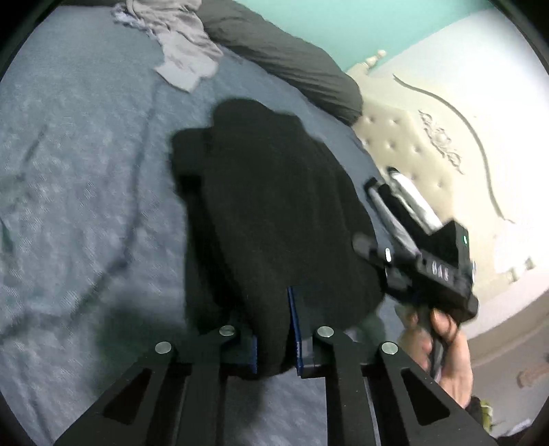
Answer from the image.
[INFO] depth reading for the spot at <430, 153>: 71.7 cm
[INFO] the spot at <302, 407> depth value: 15.3 cm
[INFO] depth at the spot at <449, 241>: 19.1 cm
